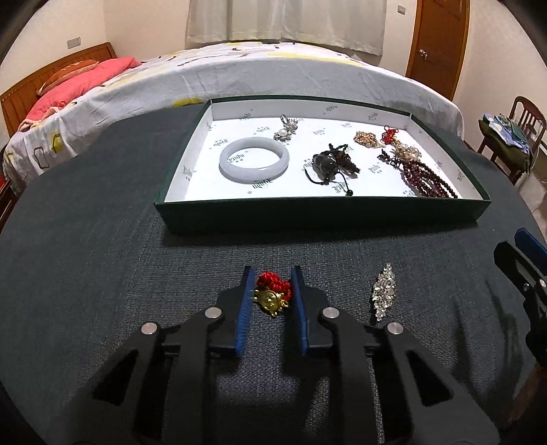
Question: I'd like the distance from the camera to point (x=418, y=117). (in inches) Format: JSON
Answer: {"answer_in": 17.2}

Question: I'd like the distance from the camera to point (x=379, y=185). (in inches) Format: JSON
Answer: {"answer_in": 7.4}

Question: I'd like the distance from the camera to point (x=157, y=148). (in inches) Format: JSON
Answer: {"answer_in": 9.2}

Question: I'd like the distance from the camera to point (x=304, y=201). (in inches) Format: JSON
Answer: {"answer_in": 4.9}

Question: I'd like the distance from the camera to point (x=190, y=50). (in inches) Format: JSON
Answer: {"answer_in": 42.8}

